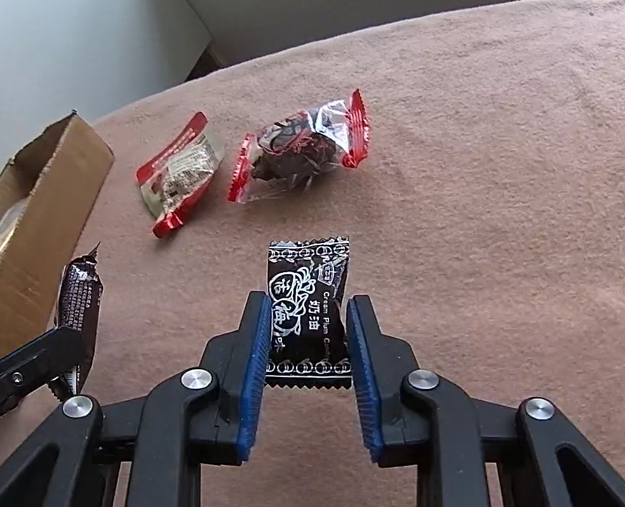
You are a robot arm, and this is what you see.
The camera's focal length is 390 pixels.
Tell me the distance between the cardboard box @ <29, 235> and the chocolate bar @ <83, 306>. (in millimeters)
around 142 millimeters
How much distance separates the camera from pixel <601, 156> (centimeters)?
around 14 centimeters
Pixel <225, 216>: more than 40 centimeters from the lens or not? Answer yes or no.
no
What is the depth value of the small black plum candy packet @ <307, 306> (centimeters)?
around 13 centimeters
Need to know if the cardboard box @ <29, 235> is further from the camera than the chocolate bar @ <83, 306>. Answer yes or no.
yes
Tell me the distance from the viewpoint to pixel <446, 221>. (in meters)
around 0.17 meters
